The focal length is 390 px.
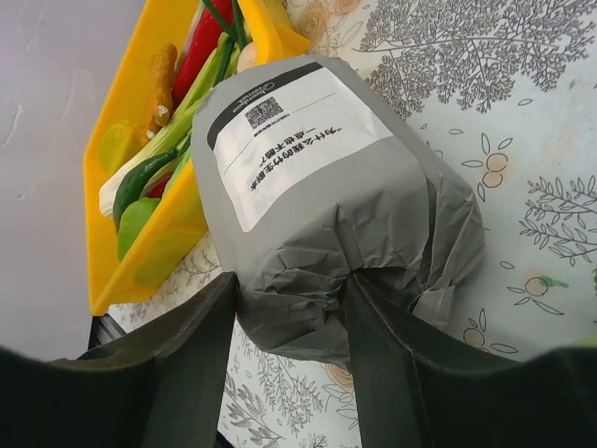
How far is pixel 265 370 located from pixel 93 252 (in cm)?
29.5

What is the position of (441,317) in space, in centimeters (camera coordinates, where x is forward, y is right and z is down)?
(16.0, 5.8, 3.8)

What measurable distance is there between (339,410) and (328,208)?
162 millimetres

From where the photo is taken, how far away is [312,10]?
29.8 centimetres

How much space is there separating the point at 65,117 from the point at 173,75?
246 millimetres

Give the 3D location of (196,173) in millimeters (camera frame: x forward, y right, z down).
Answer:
(178, -46, -23)

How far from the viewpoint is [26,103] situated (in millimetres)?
526

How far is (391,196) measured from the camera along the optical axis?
0.125 m

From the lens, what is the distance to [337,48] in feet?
0.894

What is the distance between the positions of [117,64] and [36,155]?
18.1 centimetres

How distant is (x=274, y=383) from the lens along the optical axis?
282 mm

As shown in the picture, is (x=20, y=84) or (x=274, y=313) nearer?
(x=274, y=313)

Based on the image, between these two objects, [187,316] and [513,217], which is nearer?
[187,316]

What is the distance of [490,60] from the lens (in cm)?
19.1

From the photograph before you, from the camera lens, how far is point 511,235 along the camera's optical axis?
175 mm

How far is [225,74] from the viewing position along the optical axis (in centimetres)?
34.7

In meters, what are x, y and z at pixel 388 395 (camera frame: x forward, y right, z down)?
(0.082, 0.019, 0.036)

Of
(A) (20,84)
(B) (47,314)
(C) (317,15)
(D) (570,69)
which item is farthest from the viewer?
(B) (47,314)

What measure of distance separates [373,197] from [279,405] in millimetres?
208

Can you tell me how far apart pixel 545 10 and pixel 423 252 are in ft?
0.421

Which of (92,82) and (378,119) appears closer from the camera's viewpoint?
(378,119)

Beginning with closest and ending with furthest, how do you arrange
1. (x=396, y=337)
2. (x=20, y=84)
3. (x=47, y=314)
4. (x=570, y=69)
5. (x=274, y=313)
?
(x=396, y=337), (x=274, y=313), (x=570, y=69), (x=20, y=84), (x=47, y=314)

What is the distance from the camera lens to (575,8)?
0.547 feet
